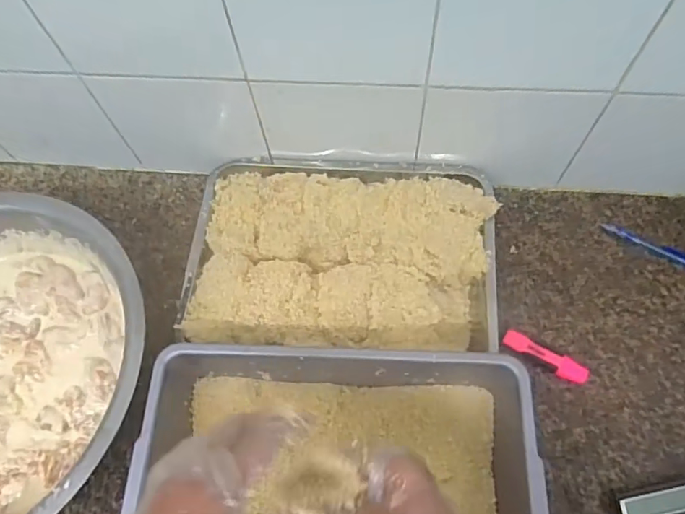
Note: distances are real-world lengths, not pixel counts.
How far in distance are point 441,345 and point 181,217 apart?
414 mm

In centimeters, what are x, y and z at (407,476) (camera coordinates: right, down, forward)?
(5.3, 17.8, 42.0)

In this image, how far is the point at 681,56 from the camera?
0.593 m

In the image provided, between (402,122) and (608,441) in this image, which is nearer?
(608,441)

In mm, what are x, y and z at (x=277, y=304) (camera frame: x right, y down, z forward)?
(-80, 58, 634)

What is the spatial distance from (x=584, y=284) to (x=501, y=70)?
11.83 inches

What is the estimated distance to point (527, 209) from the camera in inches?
28.70

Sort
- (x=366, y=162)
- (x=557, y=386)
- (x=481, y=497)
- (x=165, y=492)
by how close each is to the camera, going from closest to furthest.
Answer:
(x=165, y=492), (x=481, y=497), (x=557, y=386), (x=366, y=162)

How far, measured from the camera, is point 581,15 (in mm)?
601

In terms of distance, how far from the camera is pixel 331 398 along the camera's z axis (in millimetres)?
610

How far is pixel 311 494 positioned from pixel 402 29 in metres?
0.569

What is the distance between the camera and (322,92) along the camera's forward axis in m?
0.707

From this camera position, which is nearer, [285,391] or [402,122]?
[285,391]

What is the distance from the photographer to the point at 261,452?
1.080ft

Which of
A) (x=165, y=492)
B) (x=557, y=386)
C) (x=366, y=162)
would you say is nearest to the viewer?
(x=165, y=492)

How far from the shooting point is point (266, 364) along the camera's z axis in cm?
59.9

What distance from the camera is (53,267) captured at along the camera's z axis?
2.236 feet

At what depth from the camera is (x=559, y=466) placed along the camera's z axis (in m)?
0.601

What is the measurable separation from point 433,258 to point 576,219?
0.751 feet

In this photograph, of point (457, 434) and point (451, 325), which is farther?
point (451, 325)

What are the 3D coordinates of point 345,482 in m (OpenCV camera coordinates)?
(0.003, 0.179, 0.411)

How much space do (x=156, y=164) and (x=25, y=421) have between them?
0.384 meters

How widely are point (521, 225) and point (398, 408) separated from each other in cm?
30.9
